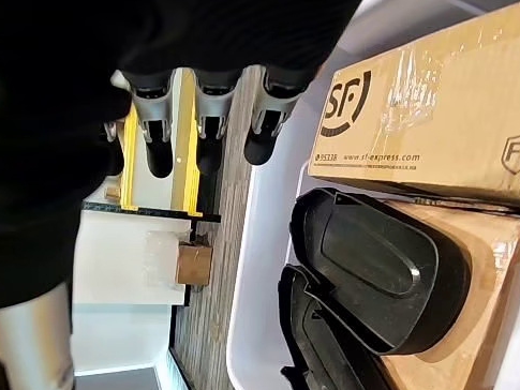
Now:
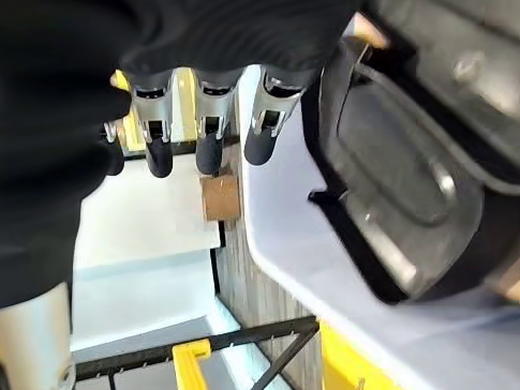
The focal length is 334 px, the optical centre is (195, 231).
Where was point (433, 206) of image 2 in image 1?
out of view
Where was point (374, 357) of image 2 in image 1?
out of view
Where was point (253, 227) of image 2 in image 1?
[235, 353]
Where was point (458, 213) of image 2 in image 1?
out of view
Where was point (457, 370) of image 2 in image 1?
out of view
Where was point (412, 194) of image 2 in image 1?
out of view
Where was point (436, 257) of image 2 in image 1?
out of view
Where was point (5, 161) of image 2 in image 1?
on the gripper
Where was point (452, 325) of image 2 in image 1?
out of view
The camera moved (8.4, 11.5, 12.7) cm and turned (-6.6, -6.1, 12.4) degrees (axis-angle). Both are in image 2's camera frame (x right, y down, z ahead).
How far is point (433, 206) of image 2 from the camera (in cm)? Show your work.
Same point in image 1: out of view, so can't triangulate
Depth: about 21.6 cm
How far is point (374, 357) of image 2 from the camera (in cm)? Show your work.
Same point in image 1: out of view, so can't triangulate
Depth: about 23.6 cm
